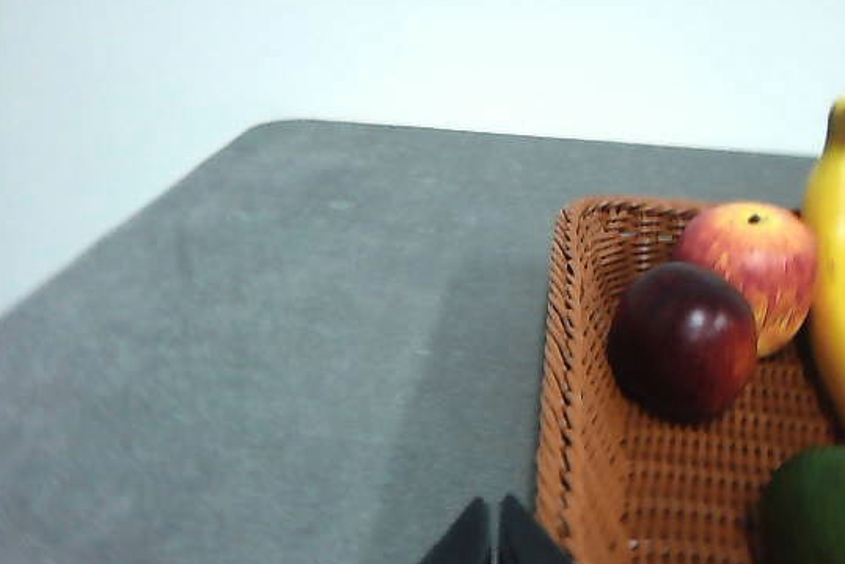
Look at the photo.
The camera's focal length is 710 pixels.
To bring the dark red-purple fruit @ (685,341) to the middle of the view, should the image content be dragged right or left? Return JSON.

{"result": "left"}

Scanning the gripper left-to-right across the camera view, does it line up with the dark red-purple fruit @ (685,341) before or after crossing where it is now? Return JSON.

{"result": "after"}

